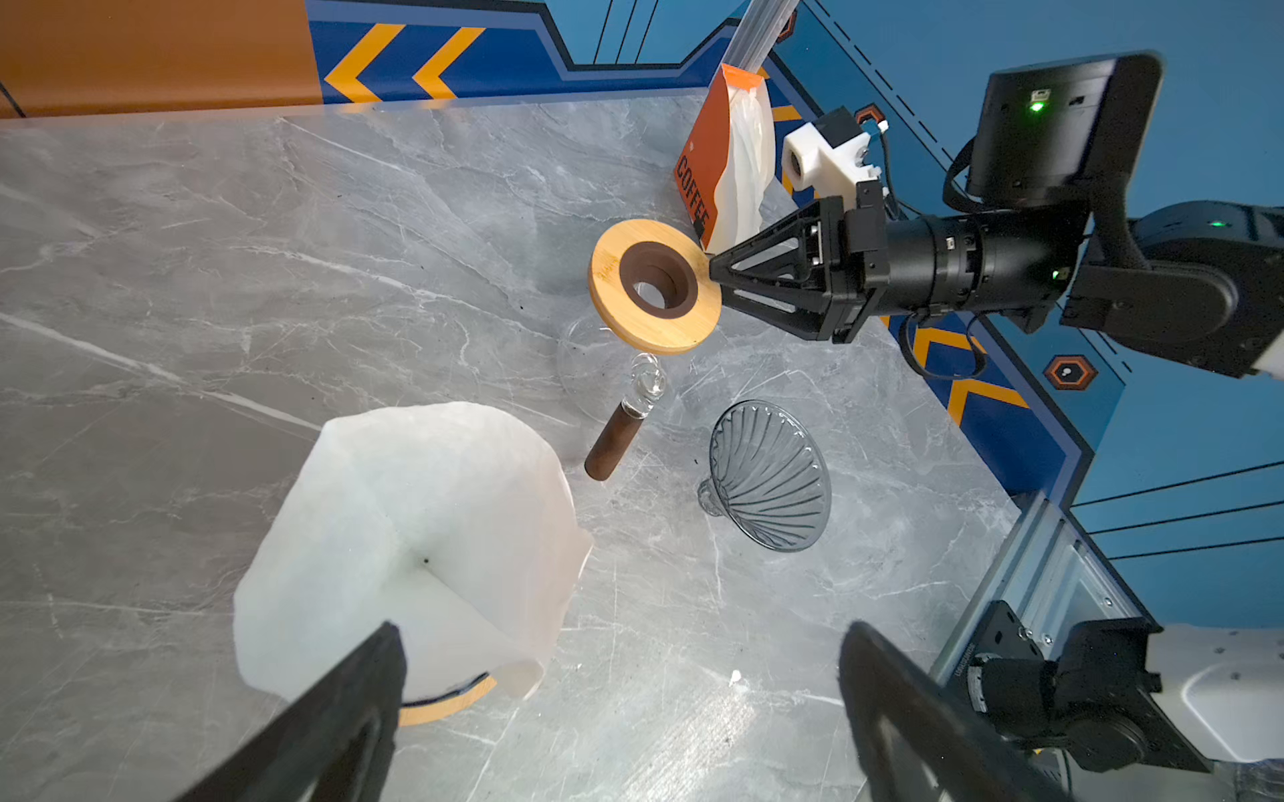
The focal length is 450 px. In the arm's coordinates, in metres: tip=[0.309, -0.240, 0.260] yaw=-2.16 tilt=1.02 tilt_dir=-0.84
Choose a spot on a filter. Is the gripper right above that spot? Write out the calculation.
Filter: at (416, 528)
Going straight down, the gripper lands at: (542, 654)
Error right in the image: about -0.049 m
Error up in the image: about 0.050 m
Image right, in the arm's axes = (cos(yaw), sin(yaw)) = (cos(-2.16), sin(-2.16)) = (-0.556, -0.831)
Image up, in the arm's axes = (-sin(yaw), cos(yaw)) = (0.831, -0.556)
Move = error right * image right + error up * image up = -0.049 * (-0.556, -0.831) + 0.050 * (0.831, -0.556) = (0.069, 0.013) m
New position = tip + move = (0.309, -0.240) + (0.069, 0.013) = (0.378, -0.227) m
Length of the move = sqrt(0.069^2 + 0.013^2) = 0.070 m
Lined up (within 0.02 m)? 0.070 >= 0.02, so no
